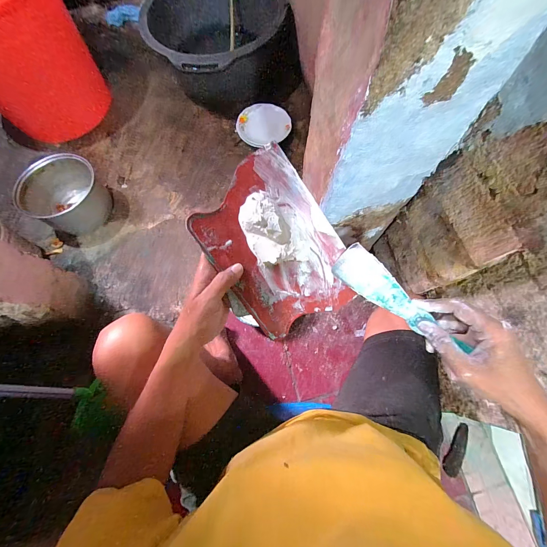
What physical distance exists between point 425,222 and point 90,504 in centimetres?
63.7

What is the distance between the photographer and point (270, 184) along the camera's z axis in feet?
1.041

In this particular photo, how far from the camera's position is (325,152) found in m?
0.435

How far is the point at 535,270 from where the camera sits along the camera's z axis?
38.8 centimetres

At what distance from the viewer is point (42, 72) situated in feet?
3.247

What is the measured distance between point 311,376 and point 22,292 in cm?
73.7

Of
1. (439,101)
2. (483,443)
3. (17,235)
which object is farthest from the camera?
(17,235)

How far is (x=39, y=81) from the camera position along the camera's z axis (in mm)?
990

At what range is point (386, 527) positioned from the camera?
194 mm

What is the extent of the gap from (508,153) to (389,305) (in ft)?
0.784

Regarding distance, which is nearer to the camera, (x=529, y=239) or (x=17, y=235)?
(x=529, y=239)

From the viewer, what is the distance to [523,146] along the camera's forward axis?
315 millimetres

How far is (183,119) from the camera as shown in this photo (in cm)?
111.9

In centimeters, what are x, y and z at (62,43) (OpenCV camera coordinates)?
(-78.7, -85.6, 101.1)

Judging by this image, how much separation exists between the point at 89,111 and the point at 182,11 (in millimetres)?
550

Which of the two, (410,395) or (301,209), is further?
(410,395)

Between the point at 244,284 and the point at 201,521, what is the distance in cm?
21.0

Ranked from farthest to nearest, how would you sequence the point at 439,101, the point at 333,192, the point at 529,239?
the point at 333,192 > the point at 529,239 > the point at 439,101

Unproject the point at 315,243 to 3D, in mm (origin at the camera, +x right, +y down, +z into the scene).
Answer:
(51, -37, 332)

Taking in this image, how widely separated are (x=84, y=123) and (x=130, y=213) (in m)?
0.545

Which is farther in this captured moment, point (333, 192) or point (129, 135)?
point (129, 135)

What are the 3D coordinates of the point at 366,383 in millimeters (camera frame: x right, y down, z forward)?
(181, 214, 528)

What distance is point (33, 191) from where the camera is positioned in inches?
35.54
